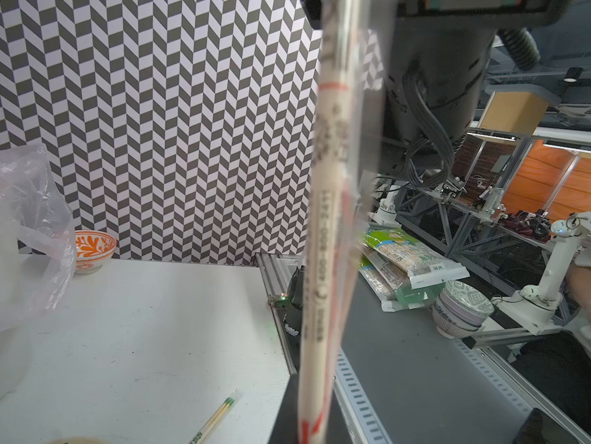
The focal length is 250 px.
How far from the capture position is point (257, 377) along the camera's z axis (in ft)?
1.369

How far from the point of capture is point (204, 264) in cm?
66.9

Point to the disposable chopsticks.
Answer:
(314, 292)

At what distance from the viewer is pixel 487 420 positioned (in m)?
0.437

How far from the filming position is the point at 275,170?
69.9 cm

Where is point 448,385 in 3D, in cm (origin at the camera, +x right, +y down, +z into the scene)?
(31.4, 31.4, 48.8)

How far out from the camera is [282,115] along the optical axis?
65.0 cm

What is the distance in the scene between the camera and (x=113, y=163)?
0.574 metres

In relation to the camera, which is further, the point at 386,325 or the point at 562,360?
the point at 562,360

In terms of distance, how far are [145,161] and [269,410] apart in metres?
0.557

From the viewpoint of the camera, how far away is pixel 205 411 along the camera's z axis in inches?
13.82

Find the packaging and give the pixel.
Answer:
(332,87)

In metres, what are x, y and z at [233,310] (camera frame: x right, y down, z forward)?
(-0.135, 0.187, 0.541)

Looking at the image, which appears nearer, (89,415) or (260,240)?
(89,415)

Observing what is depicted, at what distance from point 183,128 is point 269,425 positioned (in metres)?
0.585

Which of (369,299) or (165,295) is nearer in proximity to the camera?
(165,295)

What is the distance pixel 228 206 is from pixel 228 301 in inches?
9.80

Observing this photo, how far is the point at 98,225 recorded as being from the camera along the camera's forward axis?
607 millimetres

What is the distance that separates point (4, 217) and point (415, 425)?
610mm
